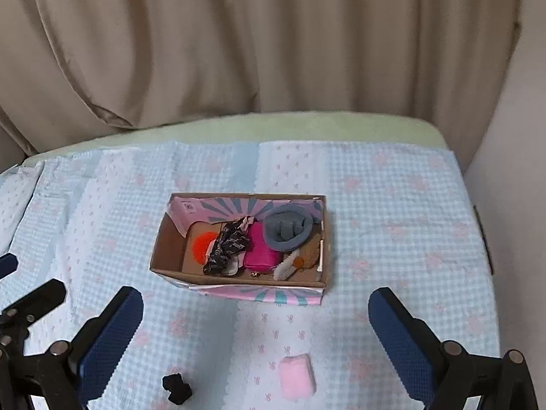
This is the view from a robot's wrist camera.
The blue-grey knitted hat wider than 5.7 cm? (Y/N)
Y.

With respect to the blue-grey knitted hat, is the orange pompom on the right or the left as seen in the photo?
Left.

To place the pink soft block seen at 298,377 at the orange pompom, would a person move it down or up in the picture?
Up.

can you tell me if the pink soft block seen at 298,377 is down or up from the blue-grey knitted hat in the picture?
Down.

